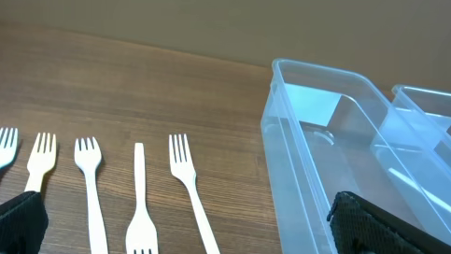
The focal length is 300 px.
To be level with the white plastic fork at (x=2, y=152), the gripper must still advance 18.8 cm.
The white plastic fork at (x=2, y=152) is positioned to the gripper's left.
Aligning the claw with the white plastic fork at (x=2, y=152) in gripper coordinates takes 19.9 cm left and 11.8 cm down.
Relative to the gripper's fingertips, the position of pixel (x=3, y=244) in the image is lower.
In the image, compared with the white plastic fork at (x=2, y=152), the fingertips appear lower.
